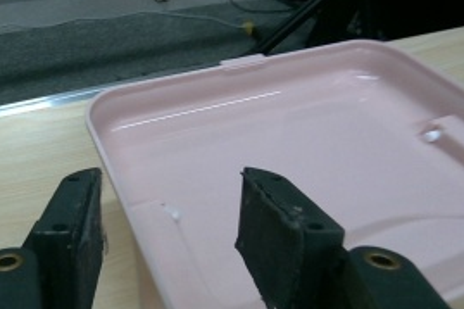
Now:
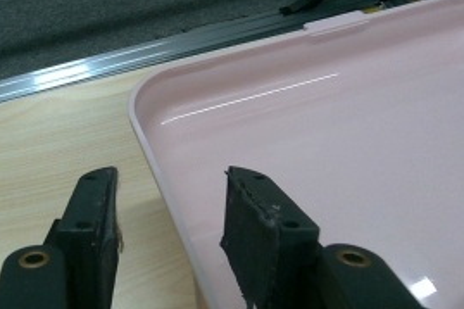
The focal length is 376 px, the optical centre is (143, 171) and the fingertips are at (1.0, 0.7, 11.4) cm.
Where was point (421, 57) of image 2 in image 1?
[311, 88]
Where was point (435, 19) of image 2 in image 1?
[317, 61]
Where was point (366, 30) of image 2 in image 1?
[266, 68]
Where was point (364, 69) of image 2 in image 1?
[269, 95]
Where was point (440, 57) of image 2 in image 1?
[325, 89]
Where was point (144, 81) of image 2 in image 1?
[96, 98]
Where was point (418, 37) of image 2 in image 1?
[307, 73]
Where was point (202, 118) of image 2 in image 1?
[146, 127]
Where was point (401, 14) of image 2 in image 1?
[290, 58]
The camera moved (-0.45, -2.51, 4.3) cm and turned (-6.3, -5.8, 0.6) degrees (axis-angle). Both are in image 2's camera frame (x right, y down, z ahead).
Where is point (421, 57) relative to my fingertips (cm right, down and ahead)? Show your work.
Same point in image 1: (311, 88)
Lens distortion: small
Without the rotation = (311, 88) rotated by (6.3, 5.8, -0.6) degrees = (364, 35)
Shift in x = 364 - 421 = -57 px
Pixels from centre = 364 - 143 = 221 px
Depth = (focal length * move right - pixels from centre * move ahead) / shift = (376 * (-0.45) - 221 * 4.3) / (-57) = (-169.2 - 950.3) / (-57) = -1119.5 / (-57) = 19.6 cm
Right of the camera ~ 14.7 cm
Down from the camera ~ -6.0 cm
From the fingertips = (right, down, depth) - fingertips = (14.7, -6.0, 19.6) - (1.0, 0.7, 11.4) = (13.7, -6.7, 8.2) cm
Would closing now pinch that exact spot? no
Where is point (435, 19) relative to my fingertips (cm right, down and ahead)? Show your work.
Same point in image 1: (317, 61)
Lens distortion: small
Without the rotation = (317, 61) rotated by (6.3, 5.8, -0.6) degrees = (373, 4)
Shift in x = 373 - 435 = -62 px
Pixels from centre = 373 - 143 = 230 px
Depth = (focal length * move right - pixels from centre * move ahead) / shift = (376 * (-0.45) - 230 * 4.3) / (-62) = (-169.2 - 989) / (-62) = -1158.2 / (-62) = 18.7 cm
Right of the camera ~ 14.7 cm
Down from the camera ~ -7.6 cm
From the fingertips = (right, down, depth) - fingertips = (14.7, -7.6, 18.7) - (1.0, 0.7, 11.4) = (13.7, -8.3, 7.3) cm
Would closing now pinch that exact spot? no
